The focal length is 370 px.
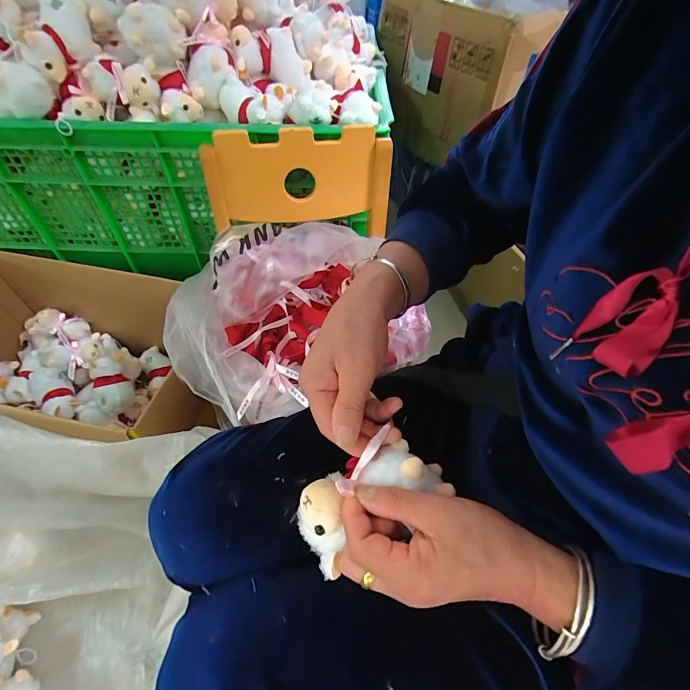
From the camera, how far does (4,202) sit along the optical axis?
658mm

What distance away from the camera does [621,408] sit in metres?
0.211

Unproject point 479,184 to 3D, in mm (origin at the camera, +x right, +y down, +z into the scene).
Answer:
(127, -152, 351)

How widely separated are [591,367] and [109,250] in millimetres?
831

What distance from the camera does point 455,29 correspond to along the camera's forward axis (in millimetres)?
727

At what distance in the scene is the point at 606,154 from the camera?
22.8 centimetres

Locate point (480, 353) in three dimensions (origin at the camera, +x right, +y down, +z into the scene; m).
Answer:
(0.144, 0.009, 0.395)

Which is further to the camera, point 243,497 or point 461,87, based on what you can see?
point 461,87

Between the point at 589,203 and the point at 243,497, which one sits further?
the point at 243,497

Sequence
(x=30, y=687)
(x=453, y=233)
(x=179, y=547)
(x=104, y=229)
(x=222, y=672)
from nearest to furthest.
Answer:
(x=222, y=672)
(x=179, y=547)
(x=453, y=233)
(x=30, y=687)
(x=104, y=229)

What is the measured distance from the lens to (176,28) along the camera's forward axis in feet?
1.763

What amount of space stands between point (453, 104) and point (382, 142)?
1.192 feet

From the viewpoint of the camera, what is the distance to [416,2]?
0.814m

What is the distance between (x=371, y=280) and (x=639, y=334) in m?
0.177

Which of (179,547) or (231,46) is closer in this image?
(179,547)

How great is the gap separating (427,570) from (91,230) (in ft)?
2.622

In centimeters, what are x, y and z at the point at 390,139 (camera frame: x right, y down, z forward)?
(7.0, -31.5, 57.1)

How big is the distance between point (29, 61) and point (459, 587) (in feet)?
2.571

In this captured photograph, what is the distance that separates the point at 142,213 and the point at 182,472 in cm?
56.6

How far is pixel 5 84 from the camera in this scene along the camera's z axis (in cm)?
50.9

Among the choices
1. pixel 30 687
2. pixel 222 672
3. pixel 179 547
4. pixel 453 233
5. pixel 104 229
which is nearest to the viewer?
pixel 222 672

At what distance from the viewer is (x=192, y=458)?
315mm

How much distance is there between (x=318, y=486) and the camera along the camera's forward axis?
28.4 cm
